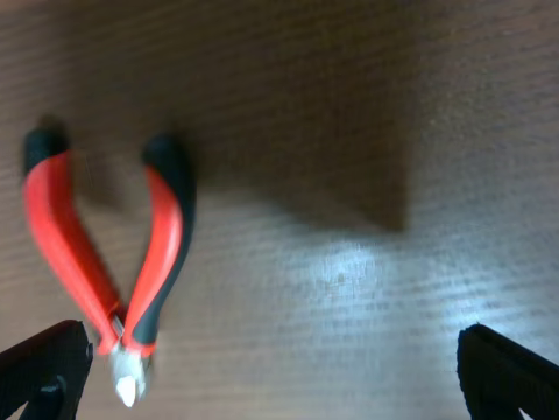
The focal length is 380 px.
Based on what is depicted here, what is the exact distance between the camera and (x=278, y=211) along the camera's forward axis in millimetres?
126

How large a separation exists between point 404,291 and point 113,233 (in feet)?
0.35

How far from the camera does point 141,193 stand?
13.0 centimetres

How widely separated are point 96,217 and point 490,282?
0.14 m

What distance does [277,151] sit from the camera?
0.12m

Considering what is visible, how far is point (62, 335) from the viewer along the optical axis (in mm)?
84

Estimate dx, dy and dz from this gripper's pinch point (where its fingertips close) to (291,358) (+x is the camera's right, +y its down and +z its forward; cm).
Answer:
(0.7, 2.3, 5.1)

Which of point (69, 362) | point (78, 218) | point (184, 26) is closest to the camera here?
point (69, 362)

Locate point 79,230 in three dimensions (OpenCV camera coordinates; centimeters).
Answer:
(-7.1, 0.7, 13.4)

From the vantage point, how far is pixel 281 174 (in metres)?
0.12

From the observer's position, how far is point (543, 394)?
67mm

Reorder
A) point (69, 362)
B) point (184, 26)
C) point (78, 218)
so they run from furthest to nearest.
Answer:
point (78, 218) → point (184, 26) → point (69, 362)

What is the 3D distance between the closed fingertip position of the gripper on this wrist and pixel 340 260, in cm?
4.4

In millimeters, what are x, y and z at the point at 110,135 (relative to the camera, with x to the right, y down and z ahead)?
(-56, -25, 125)

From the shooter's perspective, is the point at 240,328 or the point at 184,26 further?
the point at 240,328

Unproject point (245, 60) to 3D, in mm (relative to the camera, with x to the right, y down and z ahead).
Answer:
(-10, -44, 111)

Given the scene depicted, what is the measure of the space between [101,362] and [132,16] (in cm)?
13.5

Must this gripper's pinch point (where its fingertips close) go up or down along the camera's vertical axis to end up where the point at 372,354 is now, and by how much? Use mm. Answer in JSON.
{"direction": "down", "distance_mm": 19}

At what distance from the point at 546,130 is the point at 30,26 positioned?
6.20 inches

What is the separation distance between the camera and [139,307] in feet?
0.44

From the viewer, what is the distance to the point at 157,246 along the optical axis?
0.405 ft

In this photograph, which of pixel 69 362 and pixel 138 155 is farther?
pixel 138 155

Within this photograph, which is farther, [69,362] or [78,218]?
[78,218]

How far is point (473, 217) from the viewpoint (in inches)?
4.67

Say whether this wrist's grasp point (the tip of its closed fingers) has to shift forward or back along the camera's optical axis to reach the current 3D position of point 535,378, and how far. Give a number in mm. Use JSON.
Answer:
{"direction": "back", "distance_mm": 26}

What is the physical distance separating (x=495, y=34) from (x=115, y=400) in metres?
0.20
